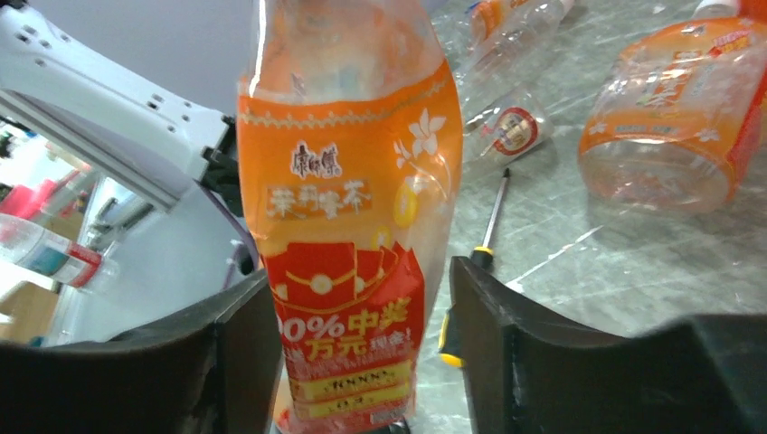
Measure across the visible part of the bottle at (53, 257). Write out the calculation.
True span ≈ 6.4 cm
Opposite edges: (46, 276), (61, 236)
Span in the image = √((61 − 46)² + (276 − 236)²) = 43 px
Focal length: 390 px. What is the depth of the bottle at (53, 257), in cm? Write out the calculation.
Distance from the camera = focal length × true span ÷ span in the image = 390 × 6.4 ÷ 43 = 58.0 cm
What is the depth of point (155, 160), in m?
0.68
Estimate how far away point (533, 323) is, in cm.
8.2
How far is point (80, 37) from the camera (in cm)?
54.3
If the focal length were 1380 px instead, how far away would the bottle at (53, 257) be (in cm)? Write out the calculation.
Distance from the camera = focal length × true span ÷ span in the image = 1380 × 6.4 ÷ 43 = 205.4 cm
